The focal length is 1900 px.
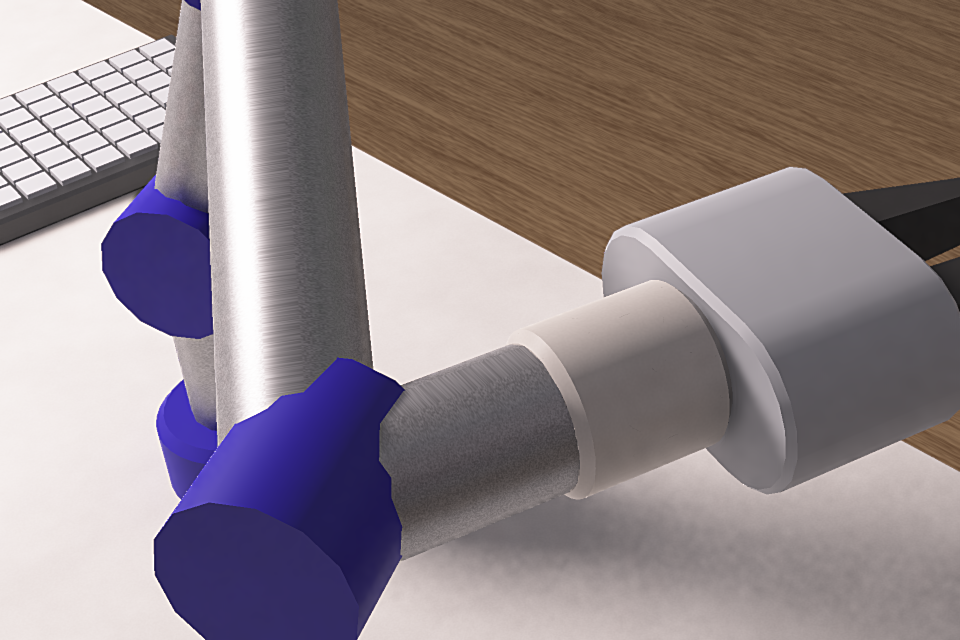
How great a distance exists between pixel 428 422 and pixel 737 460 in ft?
0.310

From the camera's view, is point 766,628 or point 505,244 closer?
point 766,628

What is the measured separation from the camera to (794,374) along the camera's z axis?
0.493 meters

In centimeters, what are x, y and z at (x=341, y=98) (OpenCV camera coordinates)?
(-4.1, -6.6, 56.2)

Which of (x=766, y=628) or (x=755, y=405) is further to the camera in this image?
(x=766, y=628)

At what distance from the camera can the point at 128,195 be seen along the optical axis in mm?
976

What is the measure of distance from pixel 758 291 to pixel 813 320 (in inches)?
0.69

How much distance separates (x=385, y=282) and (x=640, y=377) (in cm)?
39.4

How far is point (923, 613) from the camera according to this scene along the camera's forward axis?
0.667m

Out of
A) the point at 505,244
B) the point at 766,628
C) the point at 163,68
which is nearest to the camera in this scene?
the point at 766,628

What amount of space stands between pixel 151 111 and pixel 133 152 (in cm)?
4.3

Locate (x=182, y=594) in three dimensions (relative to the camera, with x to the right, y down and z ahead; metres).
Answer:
(-0.075, 0.069, 0.475)

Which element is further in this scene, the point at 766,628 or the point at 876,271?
the point at 766,628

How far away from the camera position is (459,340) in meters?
0.836

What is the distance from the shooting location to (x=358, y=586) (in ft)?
1.497

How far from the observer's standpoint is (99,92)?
1.045m

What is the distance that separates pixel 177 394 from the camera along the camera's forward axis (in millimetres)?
767

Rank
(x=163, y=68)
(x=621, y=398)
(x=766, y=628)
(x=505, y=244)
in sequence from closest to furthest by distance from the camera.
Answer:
(x=621, y=398)
(x=766, y=628)
(x=505, y=244)
(x=163, y=68)

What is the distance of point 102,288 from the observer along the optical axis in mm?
906

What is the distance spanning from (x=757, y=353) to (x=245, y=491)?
0.455 feet

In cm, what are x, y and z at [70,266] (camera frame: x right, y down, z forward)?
(-20.0, -2.6, 92.5)

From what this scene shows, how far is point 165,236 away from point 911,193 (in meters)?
0.266

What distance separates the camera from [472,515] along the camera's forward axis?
48.9 centimetres
